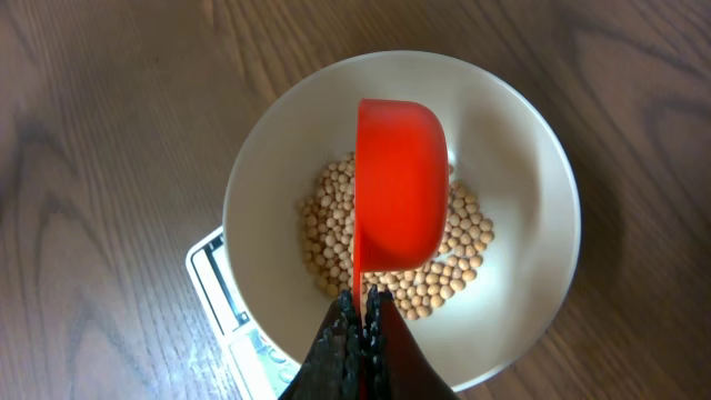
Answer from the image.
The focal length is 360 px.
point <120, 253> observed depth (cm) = 30
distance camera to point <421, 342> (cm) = 19
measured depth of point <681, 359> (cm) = 22
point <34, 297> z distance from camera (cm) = 31
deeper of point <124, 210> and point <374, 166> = point <124, 210>
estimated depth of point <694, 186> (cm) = 24
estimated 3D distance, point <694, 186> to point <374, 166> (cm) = 26
